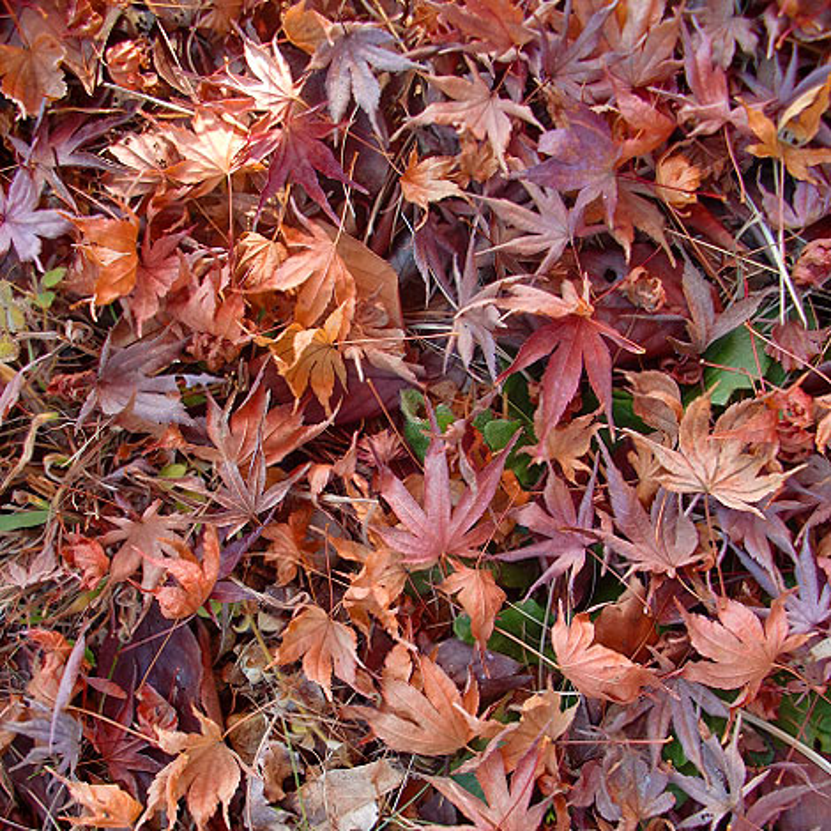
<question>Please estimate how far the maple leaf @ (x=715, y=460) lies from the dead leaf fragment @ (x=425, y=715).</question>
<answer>Estimated: 0.158 m.</answer>
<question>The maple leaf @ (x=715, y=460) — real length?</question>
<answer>Maybe 0.063 m.</answer>
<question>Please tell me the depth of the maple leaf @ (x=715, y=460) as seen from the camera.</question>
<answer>Somewhere near 0.471 m.</answer>
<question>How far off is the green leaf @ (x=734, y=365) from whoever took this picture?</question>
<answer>Looks like 0.486 m.</answer>
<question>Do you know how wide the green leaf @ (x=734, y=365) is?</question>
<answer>It measures about 0.032 m.</answer>
